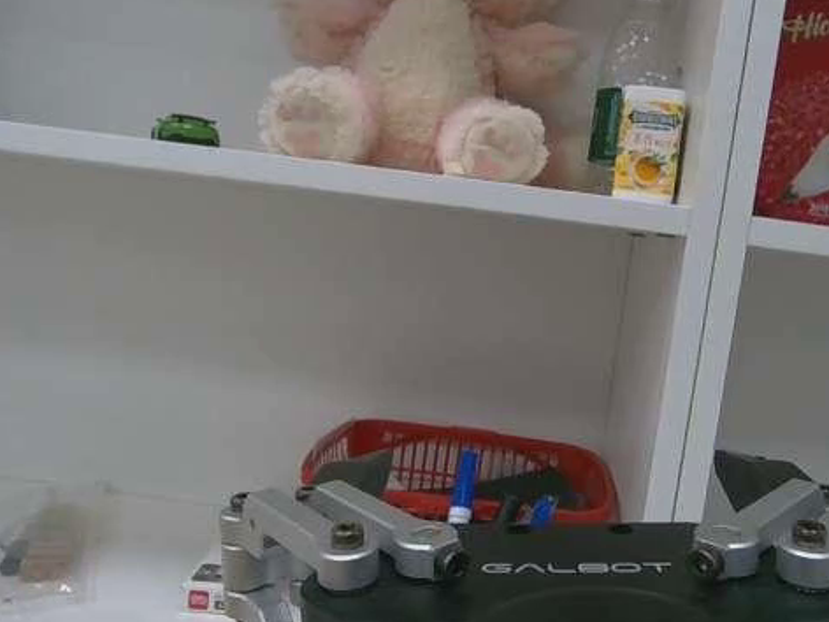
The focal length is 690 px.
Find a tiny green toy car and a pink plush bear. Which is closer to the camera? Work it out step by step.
Tiny green toy car: pixel (178, 127), depth ~ 47.7 cm
Pink plush bear: pixel (420, 57), depth ~ 53.2 cm
Compare the depths: 47.7 < 53.2
Closer: tiny green toy car
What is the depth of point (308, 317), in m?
0.689
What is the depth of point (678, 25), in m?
0.528
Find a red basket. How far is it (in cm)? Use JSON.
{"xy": [424, 452], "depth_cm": 69.2}
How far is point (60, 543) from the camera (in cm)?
57.2
